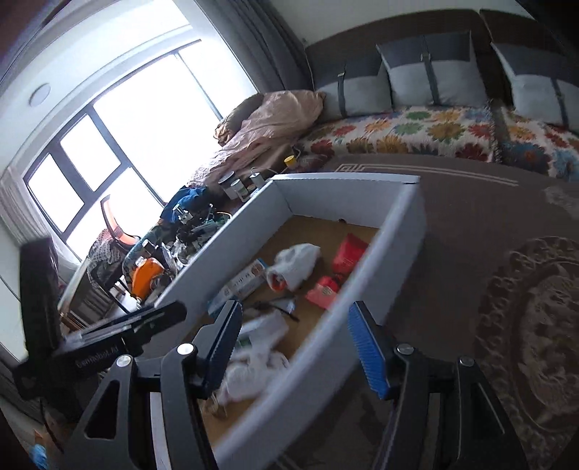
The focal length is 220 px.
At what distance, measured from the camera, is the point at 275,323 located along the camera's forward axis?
275 millimetres

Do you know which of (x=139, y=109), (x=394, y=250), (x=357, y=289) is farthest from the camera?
(x=139, y=109)

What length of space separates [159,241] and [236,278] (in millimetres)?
940

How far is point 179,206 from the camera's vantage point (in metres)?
0.772

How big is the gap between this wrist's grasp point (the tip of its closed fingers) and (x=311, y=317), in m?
0.188

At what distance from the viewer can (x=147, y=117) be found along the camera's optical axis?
2113 mm

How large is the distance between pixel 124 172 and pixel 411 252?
312.9 cm

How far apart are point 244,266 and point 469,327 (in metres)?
0.416

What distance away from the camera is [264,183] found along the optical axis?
850 mm

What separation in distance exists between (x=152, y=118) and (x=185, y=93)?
23.61 inches

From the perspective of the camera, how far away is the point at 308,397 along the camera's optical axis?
17.7 cm

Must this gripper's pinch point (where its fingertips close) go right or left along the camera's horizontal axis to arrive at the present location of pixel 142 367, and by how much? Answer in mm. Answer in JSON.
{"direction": "left", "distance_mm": 61}

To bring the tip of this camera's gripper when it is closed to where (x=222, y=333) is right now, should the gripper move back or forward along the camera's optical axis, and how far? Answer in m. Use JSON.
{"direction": "back", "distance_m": 0.040}

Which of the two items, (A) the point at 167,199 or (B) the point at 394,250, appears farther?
(A) the point at 167,199

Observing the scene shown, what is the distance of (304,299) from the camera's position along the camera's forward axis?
1.089 ft

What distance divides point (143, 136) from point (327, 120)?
2.463 meters

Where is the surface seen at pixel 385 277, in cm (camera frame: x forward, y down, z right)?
(22.1, 3.1, 9.8)

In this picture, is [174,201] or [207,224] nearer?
[207,224]

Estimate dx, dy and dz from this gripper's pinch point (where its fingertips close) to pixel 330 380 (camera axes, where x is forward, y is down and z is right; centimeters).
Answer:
(6.9, 9.9, 3.8)

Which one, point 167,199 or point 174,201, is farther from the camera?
point 167,199

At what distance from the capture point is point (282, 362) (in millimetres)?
244

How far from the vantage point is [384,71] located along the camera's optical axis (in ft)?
2.895

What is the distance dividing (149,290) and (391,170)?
2.697ft

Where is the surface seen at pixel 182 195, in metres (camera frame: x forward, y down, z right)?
(1.076, -0.285, -0.596)

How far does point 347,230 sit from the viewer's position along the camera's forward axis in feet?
1.292

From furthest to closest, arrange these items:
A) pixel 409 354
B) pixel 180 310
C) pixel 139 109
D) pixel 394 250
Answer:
pixel 139 109 → pixel 394 250 → pixel 180 310 → pixel 409 354

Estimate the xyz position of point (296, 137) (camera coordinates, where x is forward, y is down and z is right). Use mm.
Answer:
(1191, -649, 22)
